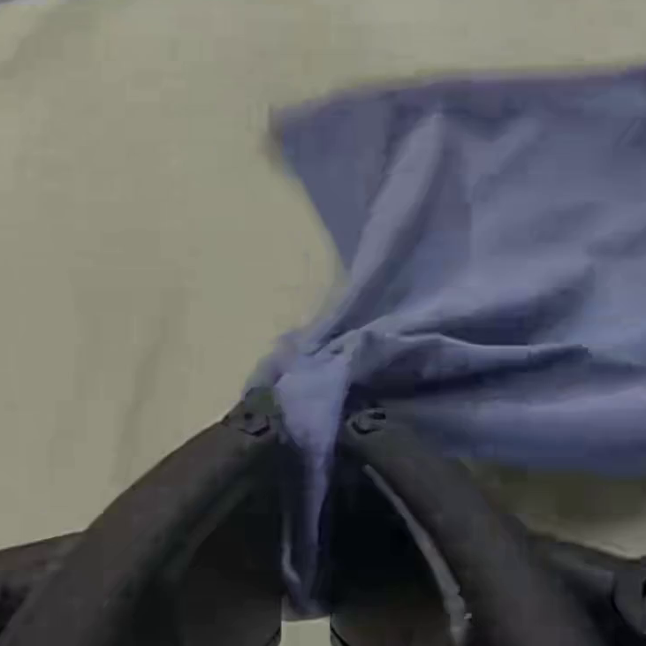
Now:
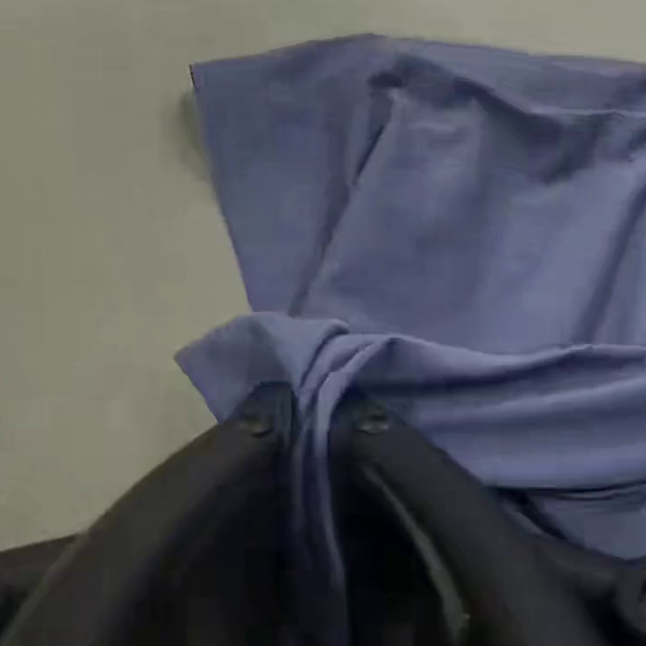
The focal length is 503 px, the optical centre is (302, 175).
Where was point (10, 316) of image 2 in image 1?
[187, 236]
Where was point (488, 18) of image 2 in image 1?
[446, 56]
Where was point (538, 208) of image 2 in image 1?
[462, 150]
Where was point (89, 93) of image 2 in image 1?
[206, 131]
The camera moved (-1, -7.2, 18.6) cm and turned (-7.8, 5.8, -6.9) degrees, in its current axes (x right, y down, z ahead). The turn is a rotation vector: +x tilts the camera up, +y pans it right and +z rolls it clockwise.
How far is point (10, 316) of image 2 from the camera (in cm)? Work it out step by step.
Match in image 1: (187, 236)
Lens distortion: too large to triangulate
Depth by eye ≈ 17.2 cm
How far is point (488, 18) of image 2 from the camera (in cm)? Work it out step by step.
Match in image 1: (446, 56)
Lens distortion: too large to triangulate
Depth by eye ≈ 33.3 cm
